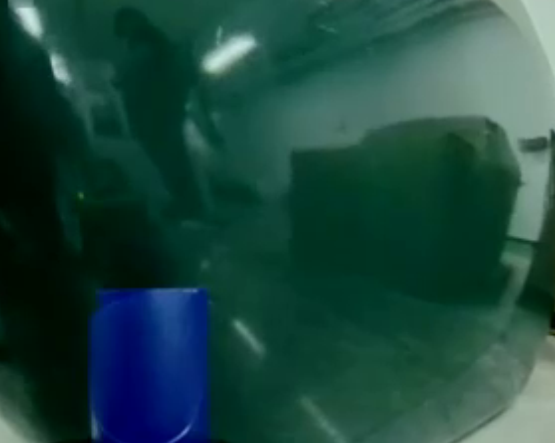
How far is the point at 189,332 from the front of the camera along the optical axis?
0.254 feet

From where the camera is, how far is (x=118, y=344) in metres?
0.07

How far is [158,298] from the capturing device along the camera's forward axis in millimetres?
75

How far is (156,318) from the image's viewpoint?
73 millimetres

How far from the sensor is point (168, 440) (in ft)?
0.21

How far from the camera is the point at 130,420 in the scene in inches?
2.44

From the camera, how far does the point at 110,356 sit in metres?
0.07
